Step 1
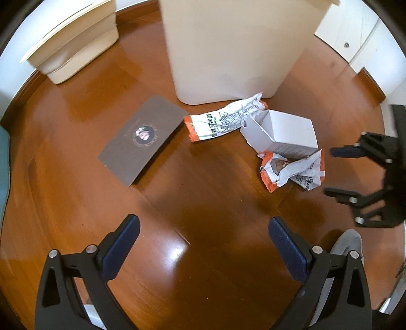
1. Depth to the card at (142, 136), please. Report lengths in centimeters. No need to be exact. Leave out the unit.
21
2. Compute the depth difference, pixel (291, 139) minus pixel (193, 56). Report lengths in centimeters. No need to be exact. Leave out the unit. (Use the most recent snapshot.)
3
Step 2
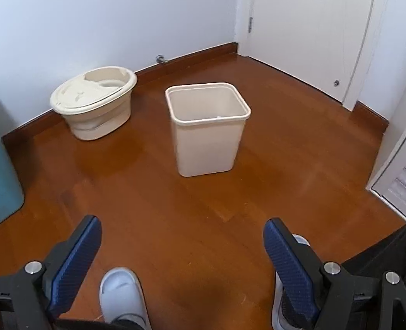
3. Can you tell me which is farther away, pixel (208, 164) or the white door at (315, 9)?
white door at (315, 9)
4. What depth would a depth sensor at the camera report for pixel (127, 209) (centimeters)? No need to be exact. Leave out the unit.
76
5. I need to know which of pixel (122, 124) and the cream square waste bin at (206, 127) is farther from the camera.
pixel (122, 124)
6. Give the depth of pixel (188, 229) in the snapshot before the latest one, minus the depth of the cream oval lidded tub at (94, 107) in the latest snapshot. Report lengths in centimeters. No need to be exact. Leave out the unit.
-60
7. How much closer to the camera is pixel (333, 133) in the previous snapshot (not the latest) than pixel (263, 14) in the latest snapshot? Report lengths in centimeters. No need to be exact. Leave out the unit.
113
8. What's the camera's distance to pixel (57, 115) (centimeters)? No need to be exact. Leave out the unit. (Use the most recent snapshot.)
98
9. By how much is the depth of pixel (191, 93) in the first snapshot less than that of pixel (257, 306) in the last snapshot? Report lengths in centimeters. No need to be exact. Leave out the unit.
34
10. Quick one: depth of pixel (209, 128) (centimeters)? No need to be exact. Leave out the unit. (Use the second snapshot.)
72
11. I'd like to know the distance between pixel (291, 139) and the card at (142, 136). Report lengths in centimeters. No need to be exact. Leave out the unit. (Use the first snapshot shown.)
22
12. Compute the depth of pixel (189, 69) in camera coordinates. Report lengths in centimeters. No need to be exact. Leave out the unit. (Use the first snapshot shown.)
19
